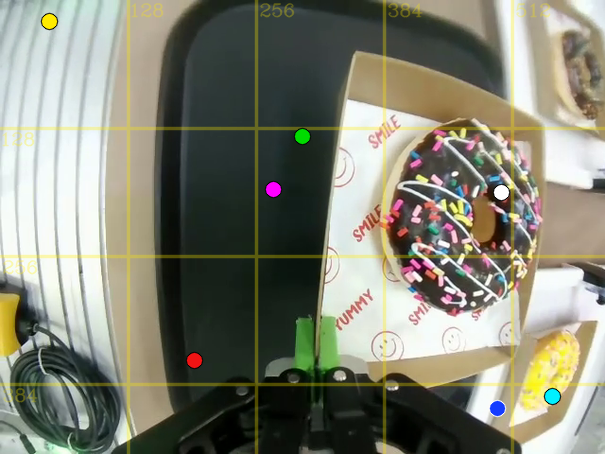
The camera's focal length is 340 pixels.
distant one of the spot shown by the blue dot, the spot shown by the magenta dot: The spot shown by the blue dot
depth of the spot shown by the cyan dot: 268 mm
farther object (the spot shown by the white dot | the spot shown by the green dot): The spot shown by the green dot
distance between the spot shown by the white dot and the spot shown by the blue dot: 285 mm
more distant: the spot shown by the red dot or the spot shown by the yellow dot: The spot shown by the yellow dot
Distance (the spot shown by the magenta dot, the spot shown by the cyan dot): 360 mm
